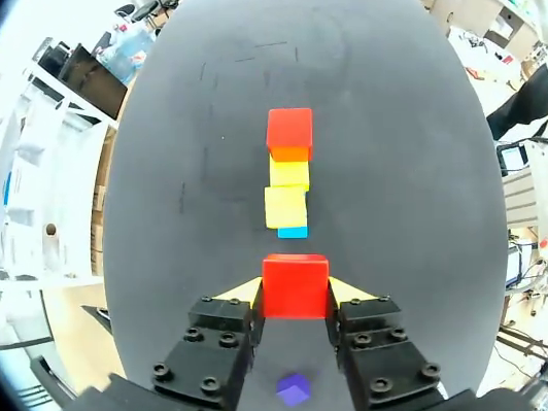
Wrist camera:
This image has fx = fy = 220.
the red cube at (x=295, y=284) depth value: 10.2 cm.
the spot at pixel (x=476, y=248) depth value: 20.0 cm.
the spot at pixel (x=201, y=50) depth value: 32.3 cm.
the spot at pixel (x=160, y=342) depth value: 25.4 cm.
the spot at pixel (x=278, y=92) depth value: 28.0 cm.
